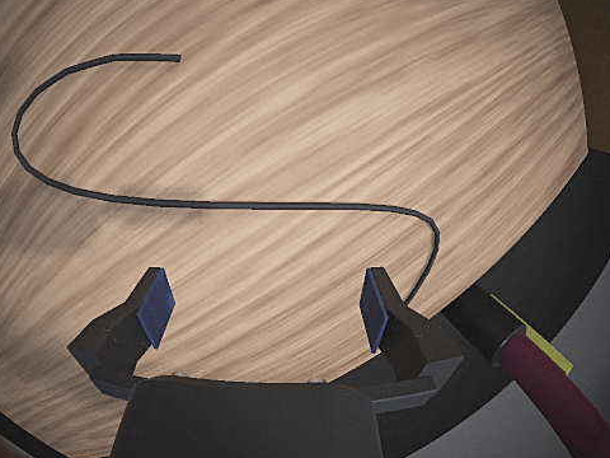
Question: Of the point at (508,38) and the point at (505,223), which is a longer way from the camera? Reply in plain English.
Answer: The point at (505,223), it's more distant.

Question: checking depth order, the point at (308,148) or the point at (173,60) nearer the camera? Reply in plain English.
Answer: The point at (173,60) is in front.

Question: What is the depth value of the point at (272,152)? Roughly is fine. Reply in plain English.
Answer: Maybe 0.17 m.

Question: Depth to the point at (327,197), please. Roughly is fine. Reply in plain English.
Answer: About 0.19 m from the camera.

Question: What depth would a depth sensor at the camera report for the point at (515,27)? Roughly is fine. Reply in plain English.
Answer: The depth is 0.18 m.

